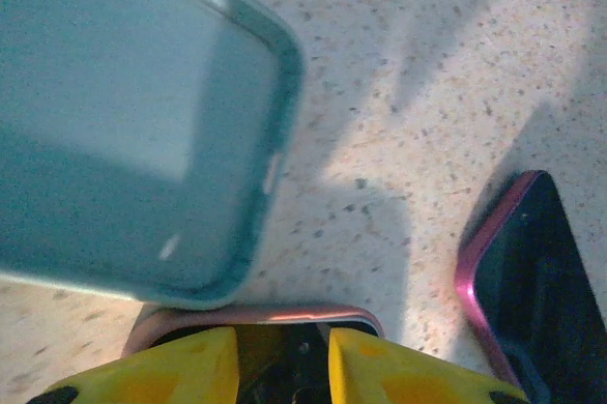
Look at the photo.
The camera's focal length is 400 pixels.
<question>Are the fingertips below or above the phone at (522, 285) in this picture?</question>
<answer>below</answer>
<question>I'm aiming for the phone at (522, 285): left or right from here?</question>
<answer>right</answer>
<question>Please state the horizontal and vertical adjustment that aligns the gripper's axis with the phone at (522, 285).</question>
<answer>9.8 cm right, 3.1 cm down</answer>
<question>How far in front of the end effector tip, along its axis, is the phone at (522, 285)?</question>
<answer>6.3 cm</answer>
